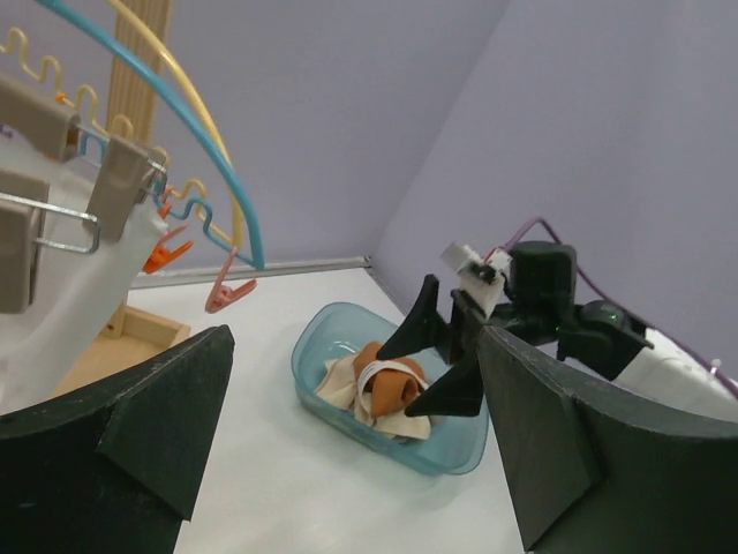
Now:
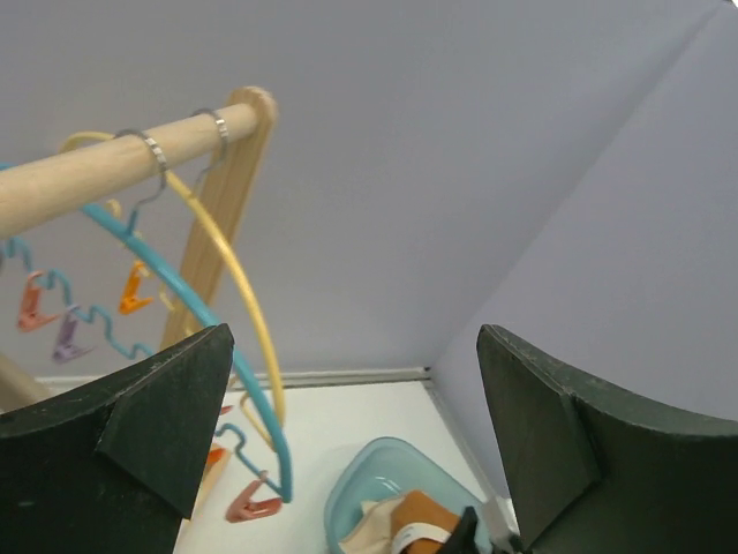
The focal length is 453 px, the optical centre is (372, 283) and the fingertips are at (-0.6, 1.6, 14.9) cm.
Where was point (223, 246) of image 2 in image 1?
[155, 42]
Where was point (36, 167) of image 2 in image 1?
out of view
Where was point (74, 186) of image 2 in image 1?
out of view
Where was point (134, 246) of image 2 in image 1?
[65, 13]
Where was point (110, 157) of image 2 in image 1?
out of view
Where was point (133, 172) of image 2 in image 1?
out of view
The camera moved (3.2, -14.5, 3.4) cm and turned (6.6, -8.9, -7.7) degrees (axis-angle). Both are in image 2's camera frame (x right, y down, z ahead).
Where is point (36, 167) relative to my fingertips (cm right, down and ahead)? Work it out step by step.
Match in image 1: out of view, so can't triangulate
Estimated depth ≈ 21.5 cm
Right of the camera ≈ -16.2 cm
Down from the camera ≈ -5.6 cm
Offset = (right, down, depth) - fingertips = (-16.2, -5.6, 21.5) - (-0.6, 1.6, 14.9) = (-15.6, -7.2, 6.6) cm
Between the fingers? no
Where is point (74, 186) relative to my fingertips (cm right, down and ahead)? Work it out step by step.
Match in image 1: out of view, so can't triangulate
Estimated depth ≈ 22.6 cm
Right of the camera ≈ -15.1 cm
Down from the camera ≈ -4.9 cm
Offset = (right, down, depth) - fingertips = (-15.1, -4.9, 22.6) - (-0.6, 1.6, 14.9) = (-14.5, -6.5, 7.7) cm
Between the fingers? no
